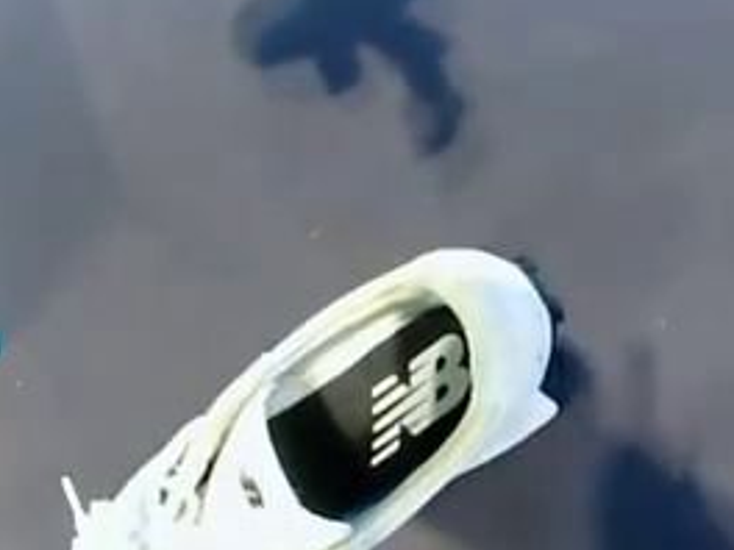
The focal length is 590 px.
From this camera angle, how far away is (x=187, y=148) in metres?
0.337

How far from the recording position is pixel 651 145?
274mm

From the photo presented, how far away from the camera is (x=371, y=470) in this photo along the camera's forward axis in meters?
0.234

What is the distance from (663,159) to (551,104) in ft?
0.213

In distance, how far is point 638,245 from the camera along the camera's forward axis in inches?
10.47

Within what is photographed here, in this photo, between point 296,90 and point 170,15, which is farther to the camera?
point 170,15

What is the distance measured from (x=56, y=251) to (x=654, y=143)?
0.362m

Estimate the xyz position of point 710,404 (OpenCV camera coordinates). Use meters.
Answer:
(0.164, 0.059, 0.242)

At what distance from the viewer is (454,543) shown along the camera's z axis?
258mm

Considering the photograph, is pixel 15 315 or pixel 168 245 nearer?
pixel 168 245

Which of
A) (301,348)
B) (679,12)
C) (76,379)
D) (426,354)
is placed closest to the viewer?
(301,348)

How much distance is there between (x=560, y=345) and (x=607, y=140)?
4.33 inches

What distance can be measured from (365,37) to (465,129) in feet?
0.281

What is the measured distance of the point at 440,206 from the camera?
293 mm

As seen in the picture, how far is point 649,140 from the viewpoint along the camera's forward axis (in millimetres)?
275

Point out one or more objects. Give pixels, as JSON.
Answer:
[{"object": "shoe", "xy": [468, 334]}]

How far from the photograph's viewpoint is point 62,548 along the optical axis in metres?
0.310

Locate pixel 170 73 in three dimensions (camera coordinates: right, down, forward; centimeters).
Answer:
(-12.9, -13.2, 35.4)
